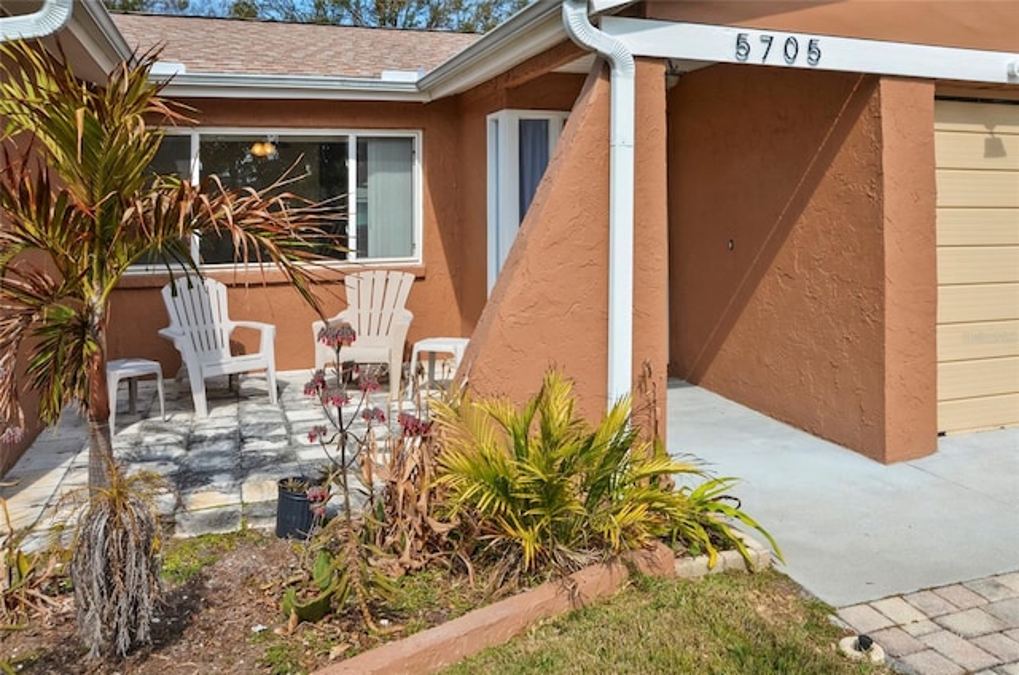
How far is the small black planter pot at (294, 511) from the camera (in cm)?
397.5
